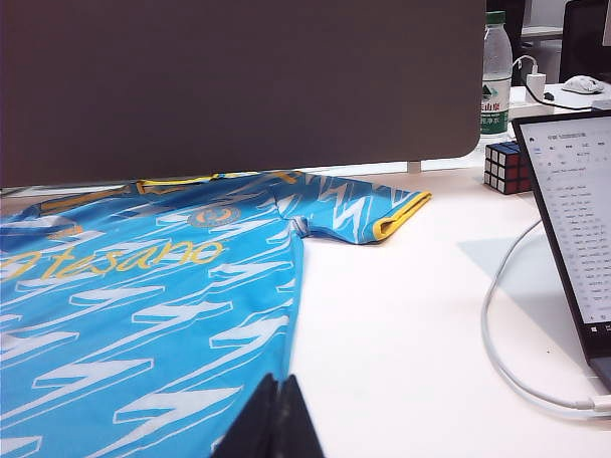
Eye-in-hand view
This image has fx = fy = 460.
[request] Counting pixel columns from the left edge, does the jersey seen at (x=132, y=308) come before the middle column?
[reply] Yes.
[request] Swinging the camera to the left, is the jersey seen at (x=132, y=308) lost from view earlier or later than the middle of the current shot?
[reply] Later.
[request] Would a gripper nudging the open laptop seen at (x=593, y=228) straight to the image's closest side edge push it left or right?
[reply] Right.
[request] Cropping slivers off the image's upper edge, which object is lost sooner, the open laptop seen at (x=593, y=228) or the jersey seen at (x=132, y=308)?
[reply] The open laptop.
